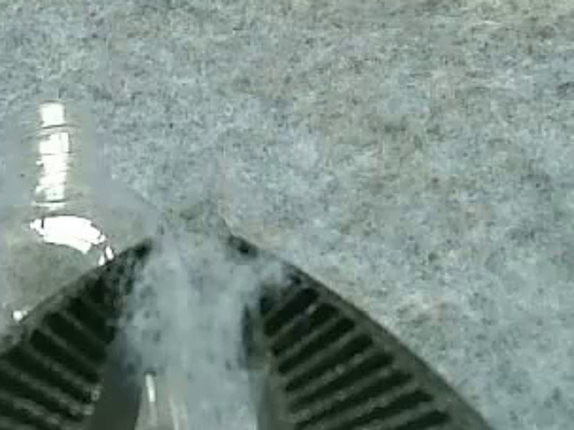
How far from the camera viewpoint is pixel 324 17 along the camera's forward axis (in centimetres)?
19.8

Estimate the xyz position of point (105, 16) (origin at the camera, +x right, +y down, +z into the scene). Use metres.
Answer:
(-0.043, -0.047, 0.195)

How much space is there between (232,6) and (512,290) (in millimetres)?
88

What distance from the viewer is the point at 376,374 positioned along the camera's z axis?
97 millimetres

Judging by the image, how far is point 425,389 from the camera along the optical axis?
3.70 inches

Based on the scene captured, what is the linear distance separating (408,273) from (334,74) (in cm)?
4.8

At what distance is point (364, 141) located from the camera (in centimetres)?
18.7

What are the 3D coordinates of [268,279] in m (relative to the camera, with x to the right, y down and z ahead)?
(-0.003, 0.008, 0.113)

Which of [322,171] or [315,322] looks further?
[322,171]

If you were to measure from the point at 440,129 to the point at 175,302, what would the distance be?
9.5 cm

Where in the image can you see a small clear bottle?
(46,222)

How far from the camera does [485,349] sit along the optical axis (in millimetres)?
174

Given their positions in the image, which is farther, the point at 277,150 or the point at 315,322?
the point at 277,150

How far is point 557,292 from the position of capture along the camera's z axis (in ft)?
0.59

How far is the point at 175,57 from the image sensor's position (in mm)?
192

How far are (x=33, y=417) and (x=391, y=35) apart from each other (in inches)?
5.18

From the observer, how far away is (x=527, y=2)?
20.2 cm

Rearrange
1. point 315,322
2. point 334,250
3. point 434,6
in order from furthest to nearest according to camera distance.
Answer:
point 434,6, point 334,250, point 315,322
